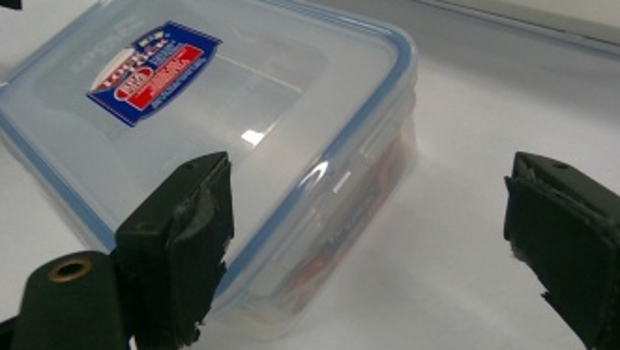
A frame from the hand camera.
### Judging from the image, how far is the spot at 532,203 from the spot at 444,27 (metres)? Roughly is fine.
about 0.18 metres

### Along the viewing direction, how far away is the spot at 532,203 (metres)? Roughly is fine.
about 0.09 metres

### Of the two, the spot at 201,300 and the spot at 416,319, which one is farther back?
the spot at 416,319

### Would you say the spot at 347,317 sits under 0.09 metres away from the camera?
no

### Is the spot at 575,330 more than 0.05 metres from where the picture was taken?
yes

